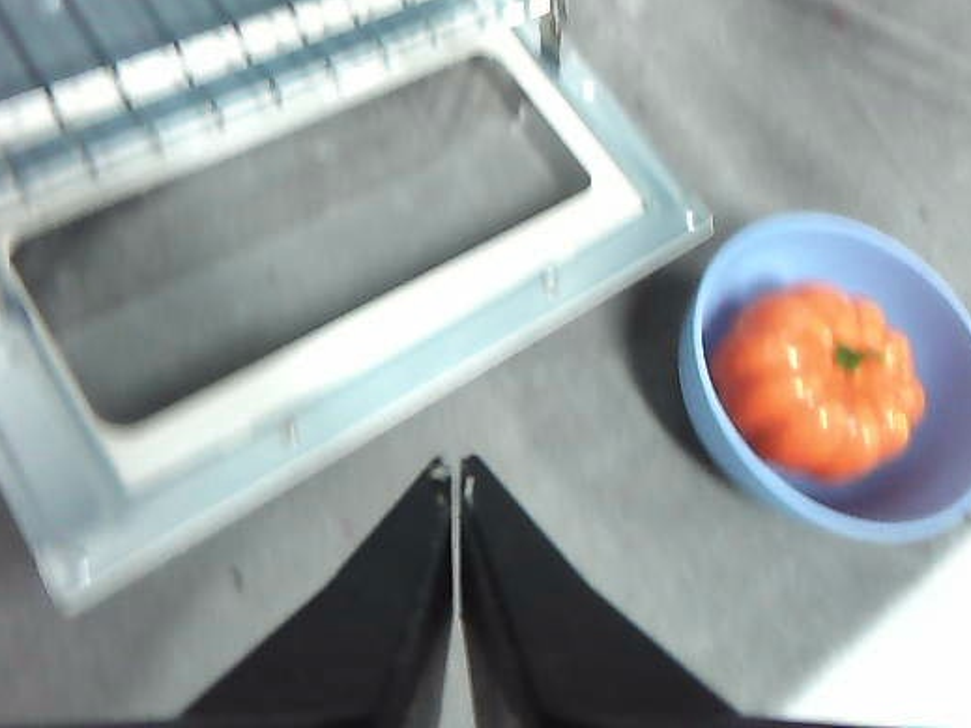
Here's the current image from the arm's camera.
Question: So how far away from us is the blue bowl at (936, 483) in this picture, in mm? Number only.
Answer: 345

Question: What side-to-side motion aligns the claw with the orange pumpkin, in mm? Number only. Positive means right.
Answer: +140

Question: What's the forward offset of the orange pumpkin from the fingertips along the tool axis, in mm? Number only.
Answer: 196

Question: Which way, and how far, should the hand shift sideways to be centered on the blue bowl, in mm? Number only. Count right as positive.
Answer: +193

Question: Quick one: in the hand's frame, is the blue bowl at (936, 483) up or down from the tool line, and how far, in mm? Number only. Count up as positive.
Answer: -127

